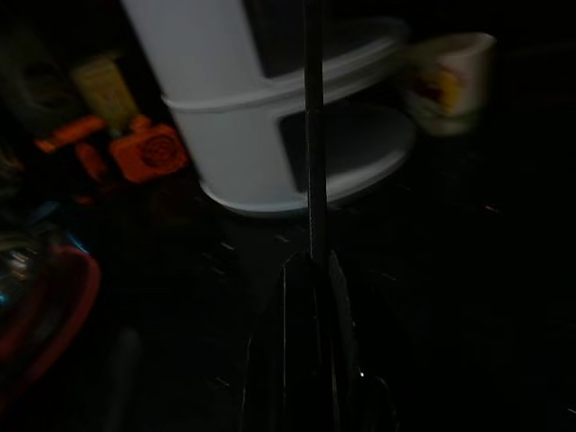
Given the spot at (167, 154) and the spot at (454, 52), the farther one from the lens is the spot at (167, 154).
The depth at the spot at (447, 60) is 34.0 cm.
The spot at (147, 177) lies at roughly 48.4 cm from the camera.
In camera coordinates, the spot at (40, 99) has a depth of 49.7 cm.
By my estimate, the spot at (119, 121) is 54.7 cm from the camera.
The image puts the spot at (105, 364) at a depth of 24.4 cm.
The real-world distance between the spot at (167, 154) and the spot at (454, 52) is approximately 34.9 cm.
